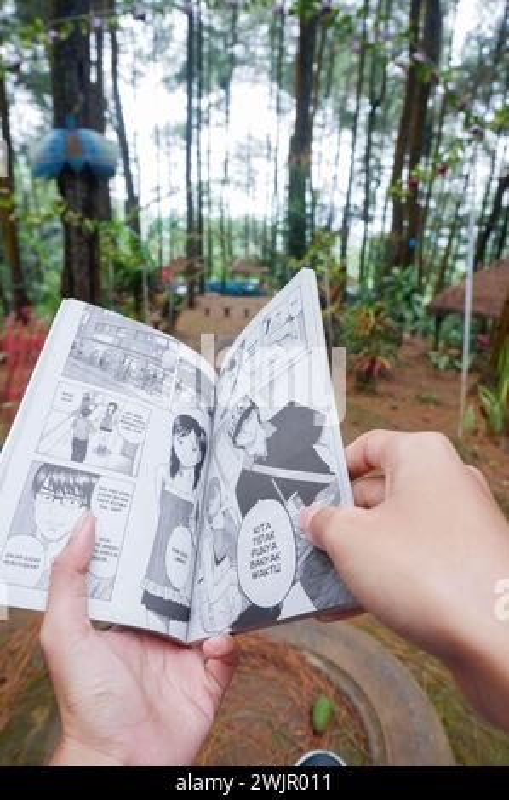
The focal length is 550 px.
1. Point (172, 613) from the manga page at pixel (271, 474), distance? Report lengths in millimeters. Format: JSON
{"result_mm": 83}
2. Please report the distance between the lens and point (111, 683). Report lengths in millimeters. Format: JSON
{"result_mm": 246}
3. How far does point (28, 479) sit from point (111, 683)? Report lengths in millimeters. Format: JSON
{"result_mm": 100}
